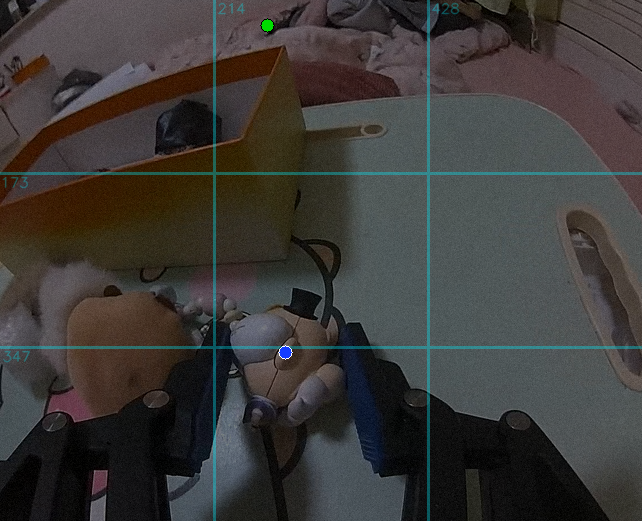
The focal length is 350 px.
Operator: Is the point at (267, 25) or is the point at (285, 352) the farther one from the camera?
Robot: the point at (267, 25)
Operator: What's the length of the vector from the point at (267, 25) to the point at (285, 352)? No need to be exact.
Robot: 1039 millimetres
